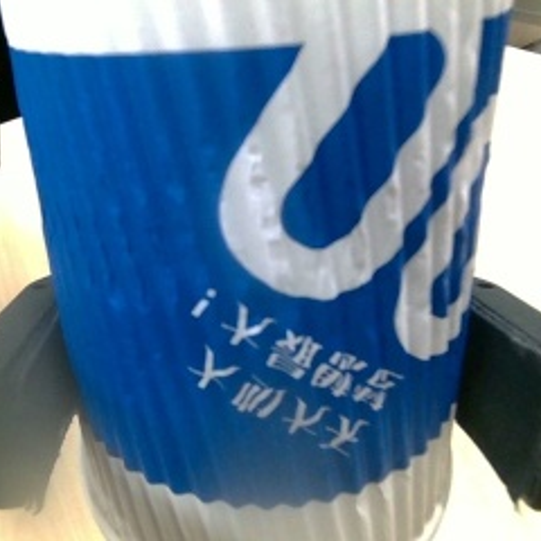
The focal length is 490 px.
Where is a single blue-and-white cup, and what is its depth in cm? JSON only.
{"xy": [253, 258], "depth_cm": 5.2}
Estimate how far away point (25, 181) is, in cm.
41.8
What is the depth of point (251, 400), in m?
0.059
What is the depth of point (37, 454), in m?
0.071
